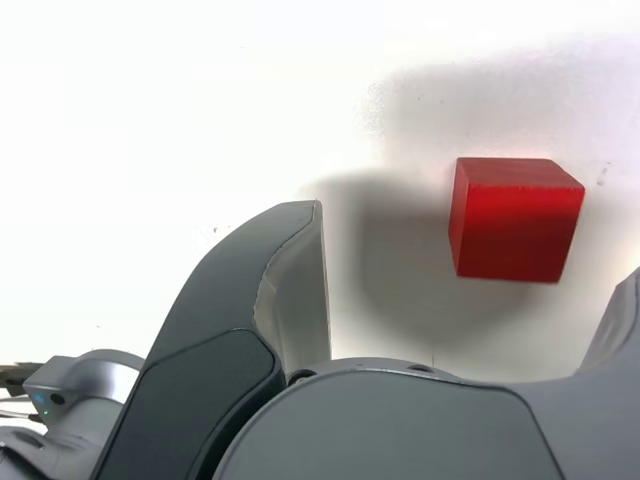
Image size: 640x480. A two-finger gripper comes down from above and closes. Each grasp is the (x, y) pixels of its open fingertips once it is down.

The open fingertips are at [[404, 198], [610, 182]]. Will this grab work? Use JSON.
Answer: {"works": true}

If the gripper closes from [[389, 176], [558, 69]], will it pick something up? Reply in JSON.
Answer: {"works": false, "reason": "slips"}

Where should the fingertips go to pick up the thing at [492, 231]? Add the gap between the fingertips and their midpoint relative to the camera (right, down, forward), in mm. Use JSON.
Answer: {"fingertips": [[414, 208], [589, 205]], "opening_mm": 73, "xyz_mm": [80, -15, 172]}

